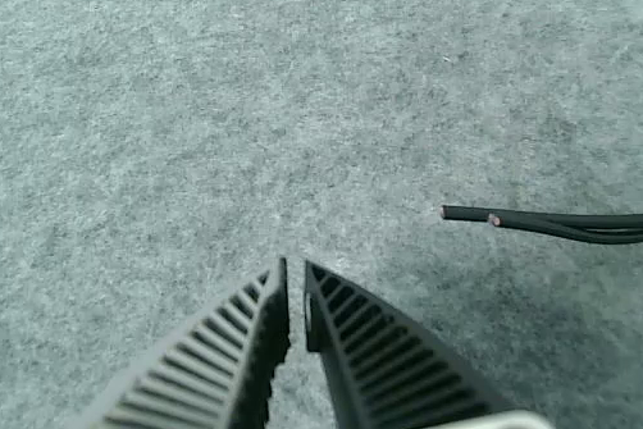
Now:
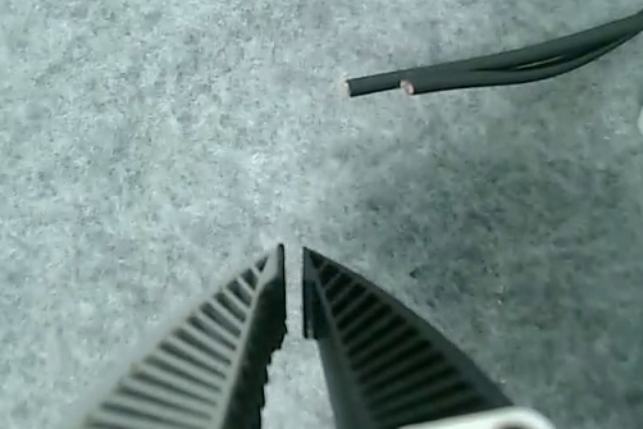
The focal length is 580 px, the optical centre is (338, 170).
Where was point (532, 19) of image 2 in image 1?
[600, 198]
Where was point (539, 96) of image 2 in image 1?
[601, 261]
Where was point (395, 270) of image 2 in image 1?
hidden
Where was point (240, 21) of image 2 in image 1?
[351, 150]
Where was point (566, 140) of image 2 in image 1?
[622, 304]
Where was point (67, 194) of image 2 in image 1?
[166, 258]
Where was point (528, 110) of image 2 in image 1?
[589, 272]
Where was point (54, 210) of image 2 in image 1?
[151, 270]
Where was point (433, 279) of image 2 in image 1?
hidden
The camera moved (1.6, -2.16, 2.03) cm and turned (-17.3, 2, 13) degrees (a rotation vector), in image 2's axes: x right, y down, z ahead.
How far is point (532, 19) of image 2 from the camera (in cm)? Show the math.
Match in image 1: (600, 198)
Lens distortion: small
With the camera's turn undone = (600, 198) rotated by (17.3, -2, -13) degrees = (567, -39)
Disparity in y = -39 - 19 = -58 px
Pixels from centre = -39 - 170 = -209 px
Depth = (focal length · move down - pixels from centre · move ahead) / disparity = (580 · (-2.16) - (-209) · 2.03) / (-58) = (-1252.8 - (-424.27)) / (-58) = -828.53 / (-58) = 14.3 cm
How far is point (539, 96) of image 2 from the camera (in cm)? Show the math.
Match in image 1: (601, 261)
Lens distortion: small
With the camera's turn undone = (601, 261) rotated by (17.3, -2, -13) degrees = (574, 26)
Disparity in y = 26 - 96 = -70 px
Pixels from centre = 26 - 170 = -144 px
Depth = (focal length · move down - pixels from centre · move ahead) / disparity = (580 · (-2.16) - (-144) · 2.03) / (-70) = (-1252.8 - (-292.32)) / (-70) = -960.48 / (-70) = 13.7 cm
